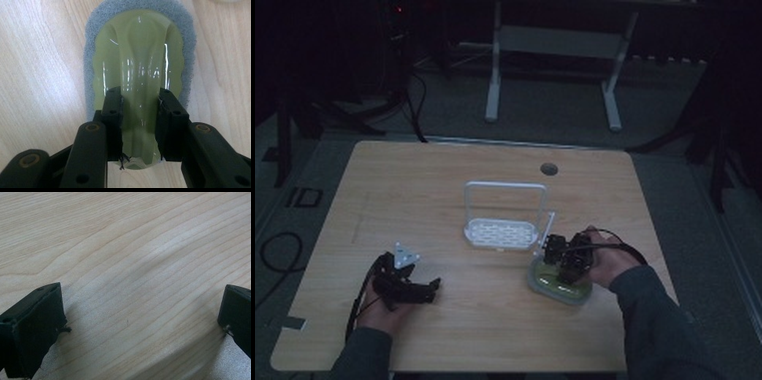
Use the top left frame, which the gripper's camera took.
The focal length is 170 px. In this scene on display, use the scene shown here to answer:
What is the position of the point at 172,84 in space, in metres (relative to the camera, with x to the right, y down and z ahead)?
(0.033, -0.007, 0.122)

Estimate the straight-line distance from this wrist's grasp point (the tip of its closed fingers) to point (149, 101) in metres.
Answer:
0.021

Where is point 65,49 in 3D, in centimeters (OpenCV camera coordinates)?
(-5.5, -4.1, 15.4)

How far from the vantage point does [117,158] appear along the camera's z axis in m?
0.080

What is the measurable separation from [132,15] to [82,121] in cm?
11.8

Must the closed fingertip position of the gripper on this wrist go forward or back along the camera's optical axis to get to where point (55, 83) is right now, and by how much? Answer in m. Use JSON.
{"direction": "forward", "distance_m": 0.048}

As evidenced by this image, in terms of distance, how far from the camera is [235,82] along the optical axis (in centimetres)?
18.2

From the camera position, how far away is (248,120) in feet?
0.646

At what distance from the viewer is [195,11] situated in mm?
159

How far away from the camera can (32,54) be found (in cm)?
15.1

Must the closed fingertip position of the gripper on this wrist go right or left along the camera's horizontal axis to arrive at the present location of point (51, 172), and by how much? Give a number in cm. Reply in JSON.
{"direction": "left", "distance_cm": 3.2}

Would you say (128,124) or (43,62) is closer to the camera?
(128,124)

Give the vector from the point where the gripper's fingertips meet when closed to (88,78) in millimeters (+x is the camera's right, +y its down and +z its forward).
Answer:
(-40, -21, 44)

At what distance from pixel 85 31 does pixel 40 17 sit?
0.040 m

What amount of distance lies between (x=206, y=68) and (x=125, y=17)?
11.7 cm

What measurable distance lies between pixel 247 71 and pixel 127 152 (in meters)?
0.161

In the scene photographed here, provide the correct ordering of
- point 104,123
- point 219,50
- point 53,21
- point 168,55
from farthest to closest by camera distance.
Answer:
1. point 219,50
2. point 53,21
3. point 168,55
4. point 104,123

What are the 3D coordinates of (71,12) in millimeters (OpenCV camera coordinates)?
(-47, -71, 146)

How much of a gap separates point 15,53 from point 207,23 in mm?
179

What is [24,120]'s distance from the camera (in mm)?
166

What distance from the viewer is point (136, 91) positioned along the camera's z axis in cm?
9.2

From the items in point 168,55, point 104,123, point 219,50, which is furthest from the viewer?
point 219,50

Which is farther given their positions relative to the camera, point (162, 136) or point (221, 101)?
point (221, 101)

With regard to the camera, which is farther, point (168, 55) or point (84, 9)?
point (84, 9)

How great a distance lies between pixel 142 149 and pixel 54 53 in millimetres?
116

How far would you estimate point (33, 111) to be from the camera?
0.541 ft

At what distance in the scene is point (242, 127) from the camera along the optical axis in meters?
0.198
